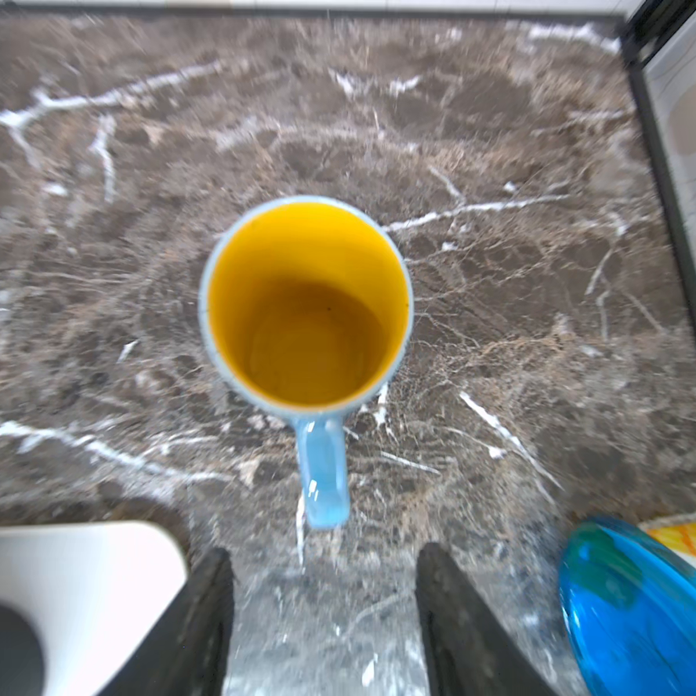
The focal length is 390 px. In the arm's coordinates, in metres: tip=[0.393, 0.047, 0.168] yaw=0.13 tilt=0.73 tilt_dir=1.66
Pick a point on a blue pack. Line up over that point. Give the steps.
Blue pack: at (662, 615)
Spot straight below the gripper: (316, 524)
Gap right in the picture ≈ 0.160 m
Gap up in the picture ≈ -0.043 m
Picture right, in the arm's axes = (cos(yaw), sin(yaw)) = (cos(0.13), sin(0.13)) = (0.992, 0.130)
Picture up, in the arm's axes = (-sin(yaw), cos(yaw)) = (-0.130, 0.992)
Move = gap right · picture right + gap up · picture up = 0.160 · (0.992, 0.130) + (-0.043) · (-0.130, 0.992) = (0.164, -0.022) m
Target = tip + move = (0.393, 0.047) + (0.164, -0.022) = (0.557, 0.025) m
Distance to move = √(0.164² + (-0.022)²) = 0.165 m
Lined up before moving (within 0.02 m)? 0.165 ≥ 0.02, so no
